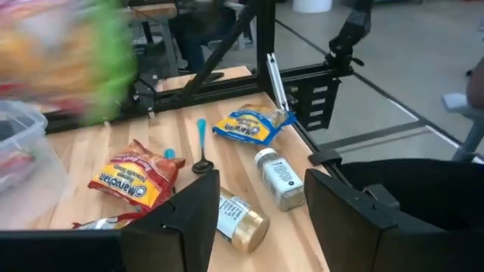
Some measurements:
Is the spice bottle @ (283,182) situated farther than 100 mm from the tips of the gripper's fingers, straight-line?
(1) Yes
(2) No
(1) Yes
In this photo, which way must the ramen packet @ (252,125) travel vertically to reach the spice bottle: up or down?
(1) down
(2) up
(1) down
